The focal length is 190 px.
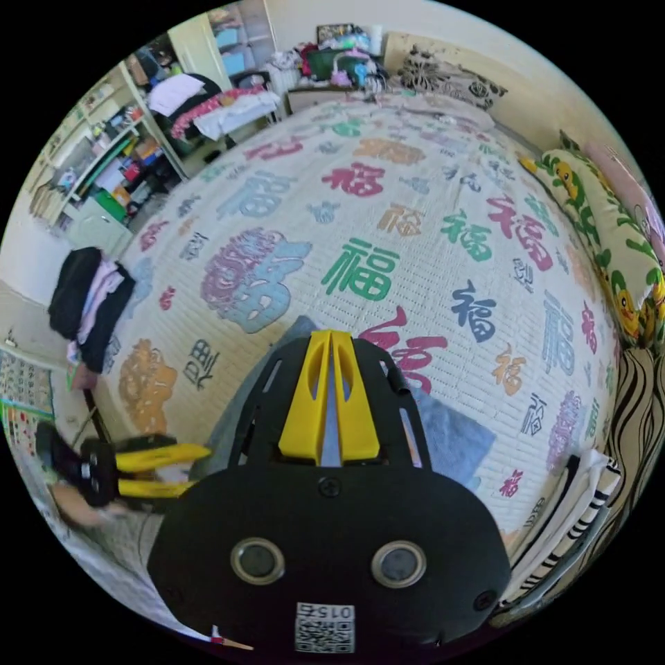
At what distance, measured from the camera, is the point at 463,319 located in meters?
0.21

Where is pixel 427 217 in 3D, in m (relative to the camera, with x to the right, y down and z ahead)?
(0.147, -0.187, 0.254)

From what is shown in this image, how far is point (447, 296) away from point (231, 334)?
0.931 feet

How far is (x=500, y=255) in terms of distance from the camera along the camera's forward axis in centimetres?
23.0

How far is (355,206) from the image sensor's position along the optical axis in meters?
0.27

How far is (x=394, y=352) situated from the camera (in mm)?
212

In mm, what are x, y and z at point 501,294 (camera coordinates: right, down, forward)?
(242, -61, 216)

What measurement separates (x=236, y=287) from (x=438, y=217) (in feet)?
1.08

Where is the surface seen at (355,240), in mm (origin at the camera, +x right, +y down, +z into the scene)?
(31, -134, 252)

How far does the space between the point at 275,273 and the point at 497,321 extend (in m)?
0.31

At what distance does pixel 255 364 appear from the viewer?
22.1 cm

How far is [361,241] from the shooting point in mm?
252

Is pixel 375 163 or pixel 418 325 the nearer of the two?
pixel 418 325

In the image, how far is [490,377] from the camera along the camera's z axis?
19.3cm

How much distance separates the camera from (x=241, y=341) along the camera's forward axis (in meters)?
0.23

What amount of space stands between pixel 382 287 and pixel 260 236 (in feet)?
0.66

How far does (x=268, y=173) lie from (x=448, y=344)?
45.8cm

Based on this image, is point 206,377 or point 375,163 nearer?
point 206,377

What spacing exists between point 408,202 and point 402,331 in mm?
226

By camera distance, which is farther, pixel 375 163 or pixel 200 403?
pixel 375 163

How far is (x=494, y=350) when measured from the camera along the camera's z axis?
0.656 ft
